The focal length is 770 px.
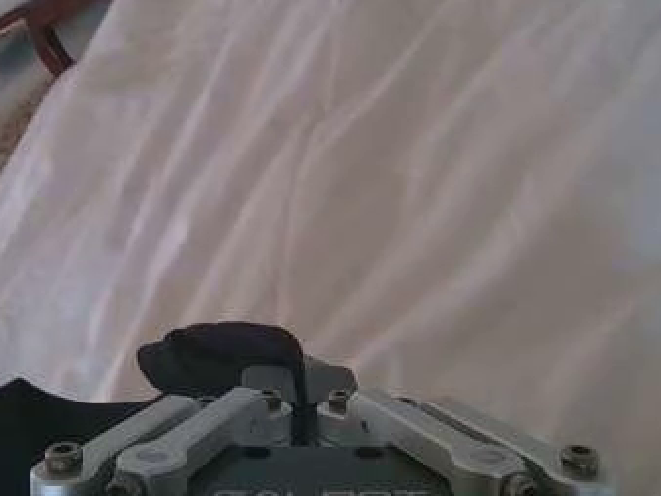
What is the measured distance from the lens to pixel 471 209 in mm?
516

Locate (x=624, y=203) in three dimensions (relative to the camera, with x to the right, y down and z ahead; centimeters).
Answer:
(16.9, -2.6, 46.1)

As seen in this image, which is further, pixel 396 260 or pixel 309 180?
pixel 309 180

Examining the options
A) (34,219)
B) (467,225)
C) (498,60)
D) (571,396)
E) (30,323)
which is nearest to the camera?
(571,396)

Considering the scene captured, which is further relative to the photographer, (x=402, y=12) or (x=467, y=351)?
(x=402, y=12)

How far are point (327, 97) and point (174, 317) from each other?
9.39 inches

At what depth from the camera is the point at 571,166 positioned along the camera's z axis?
49.4cm

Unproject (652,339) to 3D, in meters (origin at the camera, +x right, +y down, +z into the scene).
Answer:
(0.162, 0.046, 0.409)

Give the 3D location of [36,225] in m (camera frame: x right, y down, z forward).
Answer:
(-0.319, -0.024, 0.812)

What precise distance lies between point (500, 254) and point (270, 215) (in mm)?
203

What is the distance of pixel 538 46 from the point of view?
23.11 inches

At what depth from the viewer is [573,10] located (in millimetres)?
590

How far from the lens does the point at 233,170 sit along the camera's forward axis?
690 mm

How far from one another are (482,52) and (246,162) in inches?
8.71

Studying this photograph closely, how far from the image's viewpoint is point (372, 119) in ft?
2.08

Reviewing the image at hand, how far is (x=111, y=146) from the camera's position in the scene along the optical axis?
0.86 metres

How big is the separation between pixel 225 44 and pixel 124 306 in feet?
1.21

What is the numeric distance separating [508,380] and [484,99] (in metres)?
0.24

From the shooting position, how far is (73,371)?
2.098 feet

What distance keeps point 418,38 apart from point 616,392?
0.38m

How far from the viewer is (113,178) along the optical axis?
80.6cm

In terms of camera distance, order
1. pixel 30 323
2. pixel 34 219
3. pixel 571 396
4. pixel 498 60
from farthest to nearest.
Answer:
pixel 34 219 > pixel 30 323 > pixel 498 60 > pixel 571 396

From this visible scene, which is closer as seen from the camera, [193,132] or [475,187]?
[475,187]
